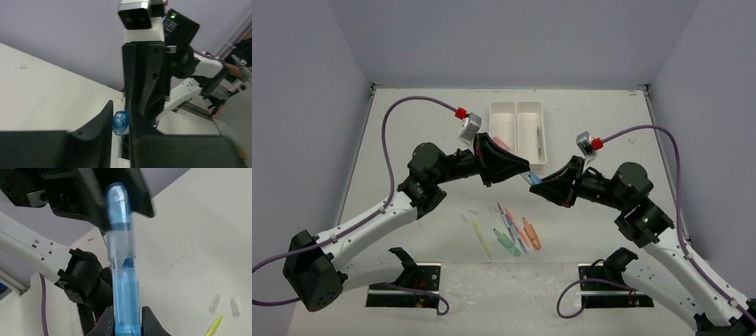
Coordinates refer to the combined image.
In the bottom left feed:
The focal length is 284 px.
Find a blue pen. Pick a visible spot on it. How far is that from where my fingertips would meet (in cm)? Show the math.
Where the fingertips would meet: pixel (129, 304), depth ≈ 14.9 cm
Blue pen: pixel (122, 309), depth ≈ 12.3 cm
Forward = object depth - fingertip depth = 12.3 - 14.9 = -2.6 cm
Right of the fingertips ≈ -0.3 cm
Down from the fingertips ≈ -0.1 cm
Distance = √(forward² + right² + down²) = √((-2.6)² + (-0.3)² + (-0.1)²) = 2.6 cm
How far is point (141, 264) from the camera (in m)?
0.648
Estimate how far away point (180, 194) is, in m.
0.719
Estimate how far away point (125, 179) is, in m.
0.128
